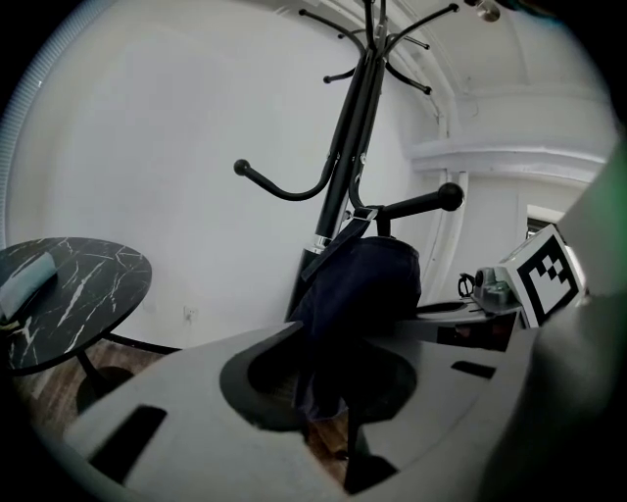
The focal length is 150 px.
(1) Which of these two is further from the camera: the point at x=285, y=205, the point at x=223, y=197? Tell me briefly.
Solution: Farther: the point at x=285, y=205
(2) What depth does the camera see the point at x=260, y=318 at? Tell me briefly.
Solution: Around 0.855 m.
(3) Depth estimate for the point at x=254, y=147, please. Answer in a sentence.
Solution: That's 0.627 m.
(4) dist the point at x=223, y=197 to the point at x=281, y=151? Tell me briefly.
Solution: Roughly 0.384 m in a straight line.
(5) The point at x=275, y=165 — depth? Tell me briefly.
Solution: Somewhere near 0.702 m.
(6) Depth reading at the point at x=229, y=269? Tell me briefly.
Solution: 0.713 m or so.
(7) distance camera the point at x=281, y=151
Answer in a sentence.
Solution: It's 0.695 m away.
